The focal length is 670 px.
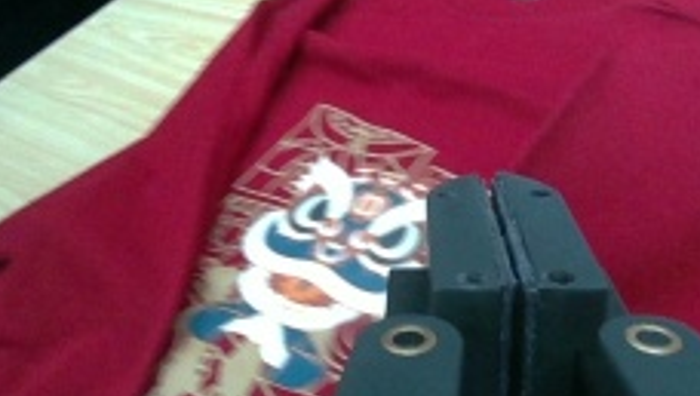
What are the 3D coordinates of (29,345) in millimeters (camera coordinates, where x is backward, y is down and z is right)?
(-341, 71, -152)

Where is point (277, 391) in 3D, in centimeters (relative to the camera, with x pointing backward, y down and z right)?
(-27.2, 7.7, -2.8)

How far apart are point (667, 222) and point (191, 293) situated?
217 mm

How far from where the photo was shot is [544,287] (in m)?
0.080

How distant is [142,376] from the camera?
0.974ft

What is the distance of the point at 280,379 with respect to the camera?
0.276m

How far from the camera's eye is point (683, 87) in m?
0.309

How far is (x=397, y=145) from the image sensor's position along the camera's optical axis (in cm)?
35.2

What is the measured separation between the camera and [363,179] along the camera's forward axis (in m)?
0.343

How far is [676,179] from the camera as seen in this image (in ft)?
0.899

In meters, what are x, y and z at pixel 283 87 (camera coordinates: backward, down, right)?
(-0.424, -0.069, -0.040)

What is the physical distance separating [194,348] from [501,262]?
23.8 centimetres

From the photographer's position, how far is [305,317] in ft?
0.963

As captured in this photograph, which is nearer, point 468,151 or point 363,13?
point 468,151

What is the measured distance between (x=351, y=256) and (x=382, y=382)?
0.243 m

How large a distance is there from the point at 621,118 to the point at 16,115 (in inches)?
17.40

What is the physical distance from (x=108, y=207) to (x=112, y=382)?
11.6 cm

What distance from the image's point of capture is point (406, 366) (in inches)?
2.69

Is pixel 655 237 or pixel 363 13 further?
pixel 363 13

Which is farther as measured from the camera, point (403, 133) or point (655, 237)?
point (403, 133)

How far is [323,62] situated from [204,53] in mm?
122
